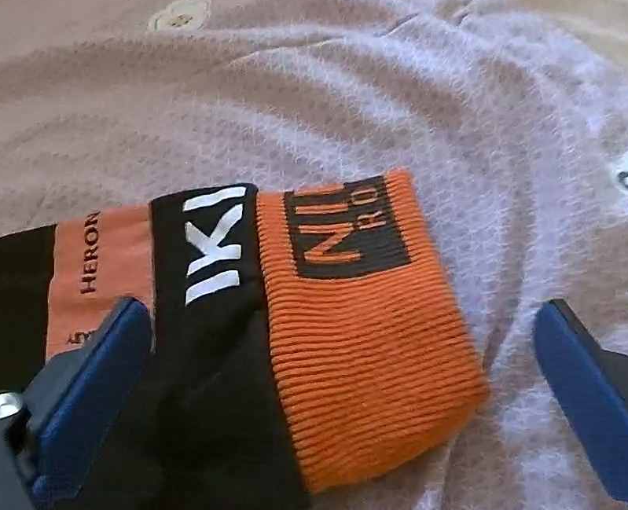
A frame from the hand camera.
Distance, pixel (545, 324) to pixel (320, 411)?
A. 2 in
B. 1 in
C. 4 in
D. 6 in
A
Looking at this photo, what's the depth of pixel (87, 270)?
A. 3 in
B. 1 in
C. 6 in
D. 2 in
C
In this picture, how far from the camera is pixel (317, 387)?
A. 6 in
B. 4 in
B
